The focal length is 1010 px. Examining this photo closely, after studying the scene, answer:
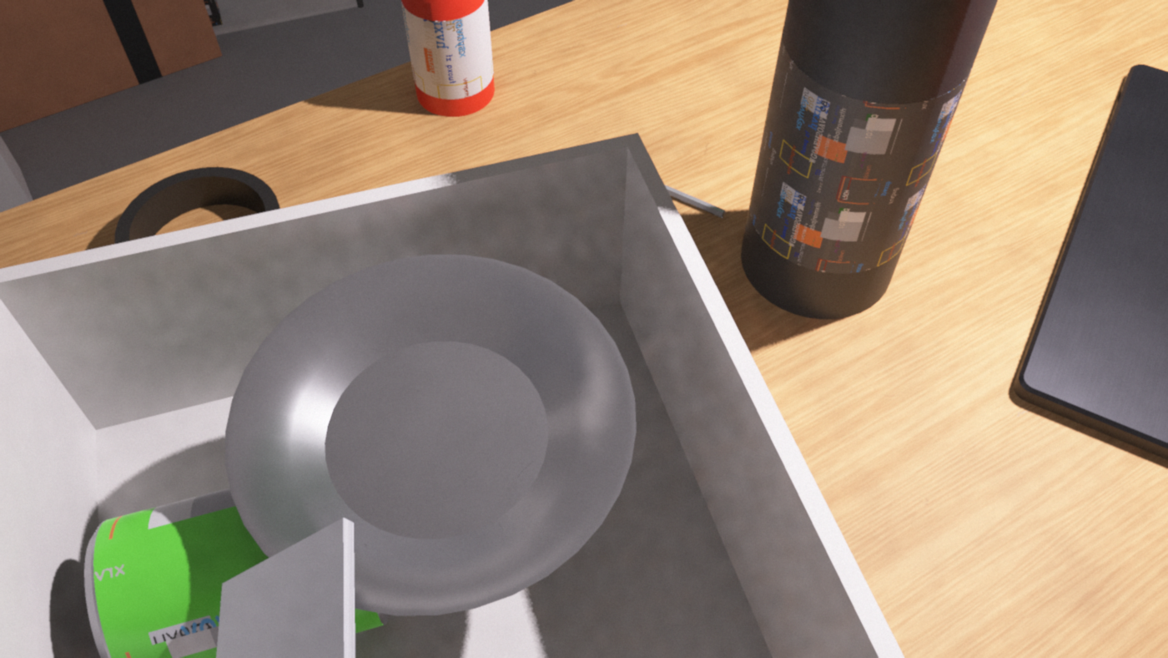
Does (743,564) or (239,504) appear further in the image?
(743,564)

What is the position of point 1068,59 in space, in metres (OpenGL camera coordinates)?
(0.338, 0.188, -0.707)

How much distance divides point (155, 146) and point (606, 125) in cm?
163.4

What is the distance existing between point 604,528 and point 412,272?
0.501 feet

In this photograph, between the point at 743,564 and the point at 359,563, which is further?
the point at 743,564

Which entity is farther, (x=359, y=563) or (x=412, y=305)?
(x=412, y=305)

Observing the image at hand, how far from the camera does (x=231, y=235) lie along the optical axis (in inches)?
17.57

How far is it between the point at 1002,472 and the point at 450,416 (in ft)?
0.923

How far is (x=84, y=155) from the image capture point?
2.010 meters

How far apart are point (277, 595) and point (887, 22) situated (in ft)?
1.069

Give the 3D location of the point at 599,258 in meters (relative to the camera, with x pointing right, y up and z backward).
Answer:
(0.008, 0.037, -0.537)

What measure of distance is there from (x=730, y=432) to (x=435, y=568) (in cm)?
13.5

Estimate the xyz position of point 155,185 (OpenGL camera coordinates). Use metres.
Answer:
(-0.252, 0.084, -0.597)

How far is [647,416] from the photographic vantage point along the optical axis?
0.526 meters

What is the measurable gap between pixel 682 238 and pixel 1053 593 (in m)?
0.241

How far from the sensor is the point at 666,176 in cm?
63.7

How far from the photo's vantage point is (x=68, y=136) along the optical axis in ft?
6.706

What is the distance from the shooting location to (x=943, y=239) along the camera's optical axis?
605mm

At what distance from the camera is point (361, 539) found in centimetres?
39.7

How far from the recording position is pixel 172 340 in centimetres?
48.6

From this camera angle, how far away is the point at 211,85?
2.140 metres
